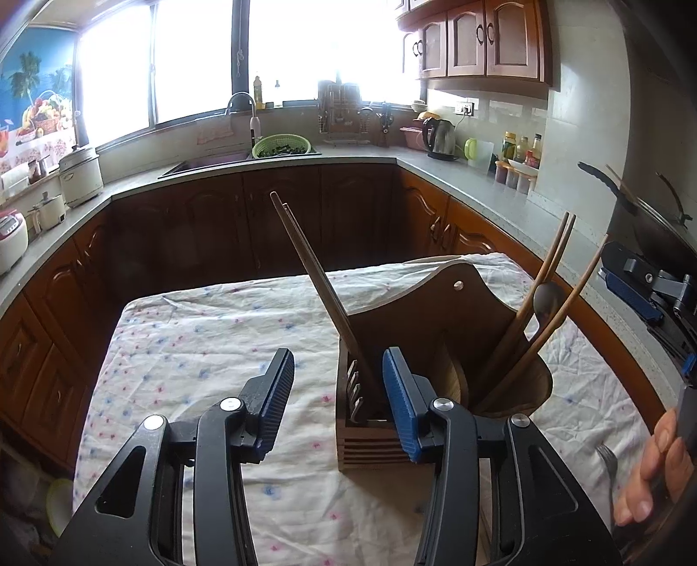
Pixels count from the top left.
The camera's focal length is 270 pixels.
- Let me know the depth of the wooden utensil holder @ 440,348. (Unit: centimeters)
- approx. 17.5 centimeters
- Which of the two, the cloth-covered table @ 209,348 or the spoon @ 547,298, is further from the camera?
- the cloth-covered table
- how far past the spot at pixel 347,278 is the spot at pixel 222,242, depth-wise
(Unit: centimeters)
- approx. 80.1 centimeters
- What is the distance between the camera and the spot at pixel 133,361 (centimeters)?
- approx. 29.0 centimeters
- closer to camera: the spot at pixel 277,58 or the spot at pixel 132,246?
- the spot at pixel 132,246
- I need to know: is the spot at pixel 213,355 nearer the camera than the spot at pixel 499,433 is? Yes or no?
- no
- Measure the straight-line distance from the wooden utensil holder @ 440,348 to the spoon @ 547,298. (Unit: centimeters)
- approx. 9.0 centimeters
